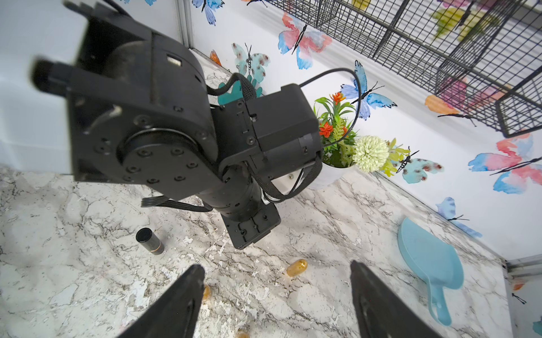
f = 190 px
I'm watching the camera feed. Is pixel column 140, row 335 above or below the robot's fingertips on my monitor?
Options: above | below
below
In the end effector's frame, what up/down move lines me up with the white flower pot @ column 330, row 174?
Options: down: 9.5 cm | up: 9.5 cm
down: 9.5 cm
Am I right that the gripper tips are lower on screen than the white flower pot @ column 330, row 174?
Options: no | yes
yes
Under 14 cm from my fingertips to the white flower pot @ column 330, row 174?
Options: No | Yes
No
